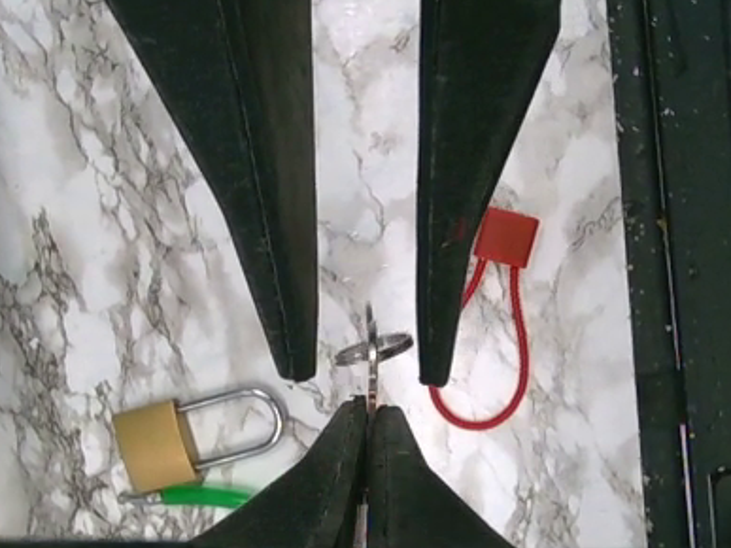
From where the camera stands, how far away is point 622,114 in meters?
0.444

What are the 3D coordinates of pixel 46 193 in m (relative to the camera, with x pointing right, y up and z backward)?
(-0.213, 0.053, -0.510)

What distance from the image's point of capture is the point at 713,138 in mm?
434

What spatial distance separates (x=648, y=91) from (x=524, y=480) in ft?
0.826

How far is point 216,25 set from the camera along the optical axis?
0.320 ft

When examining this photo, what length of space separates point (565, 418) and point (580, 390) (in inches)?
0.81

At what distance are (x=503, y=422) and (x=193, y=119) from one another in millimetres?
392

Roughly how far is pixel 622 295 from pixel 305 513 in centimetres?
39.3

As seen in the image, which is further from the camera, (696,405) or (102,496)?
(102,496)

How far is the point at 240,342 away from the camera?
49.2 centimetres

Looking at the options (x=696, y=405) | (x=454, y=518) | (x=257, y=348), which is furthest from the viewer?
(x=257, y=348)

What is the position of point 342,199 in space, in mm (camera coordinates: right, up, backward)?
(-14, 46, -475)

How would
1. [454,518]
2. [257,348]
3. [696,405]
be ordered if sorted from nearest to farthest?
[454,518] < [696,405] < [257,348]

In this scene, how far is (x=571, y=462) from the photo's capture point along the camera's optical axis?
45.8 cm

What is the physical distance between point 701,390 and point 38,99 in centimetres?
46.7

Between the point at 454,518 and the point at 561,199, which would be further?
the point at 561,199

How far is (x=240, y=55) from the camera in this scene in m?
0.101

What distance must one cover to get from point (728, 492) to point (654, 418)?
0.210 ft

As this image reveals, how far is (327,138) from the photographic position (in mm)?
474

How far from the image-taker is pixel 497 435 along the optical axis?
1.526 ft

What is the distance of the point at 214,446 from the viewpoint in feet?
1.641

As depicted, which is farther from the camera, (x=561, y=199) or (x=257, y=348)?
(x=257, y=348)

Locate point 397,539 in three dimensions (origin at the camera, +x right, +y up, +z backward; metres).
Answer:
(0.004, -0.029, -0.080)
